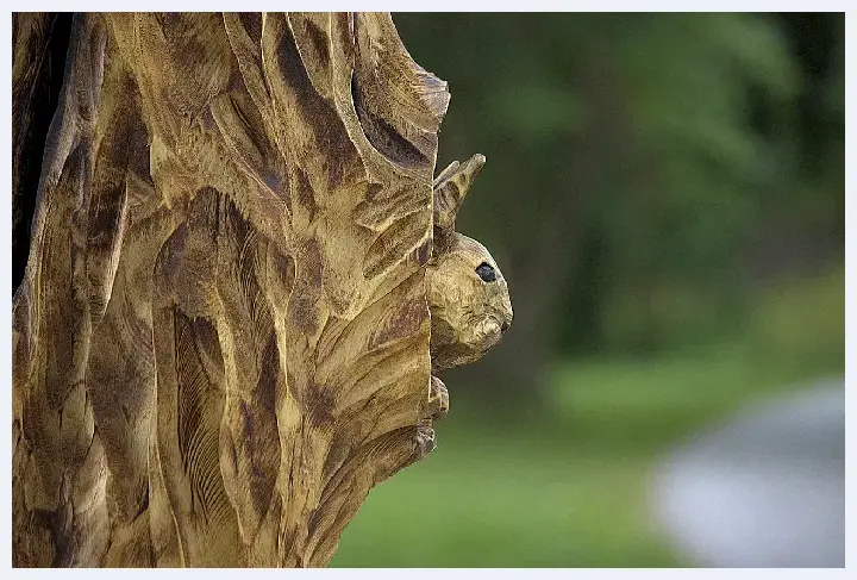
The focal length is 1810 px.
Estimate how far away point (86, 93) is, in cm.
114.4
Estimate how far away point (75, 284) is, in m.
1.159
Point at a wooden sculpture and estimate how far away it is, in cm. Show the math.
Location: (231, 285)
Opposite edges: (169, 566), (298, 18)
Size in pixels = sqrt((298 - 169)^2 + (566 - 18)^2) = 563 px
Real size: about 36.0 cm
Depth = focal length * real size / size in pixels = 1810 * 36.0 / 563 = 115.7 cm
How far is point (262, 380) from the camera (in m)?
1.149
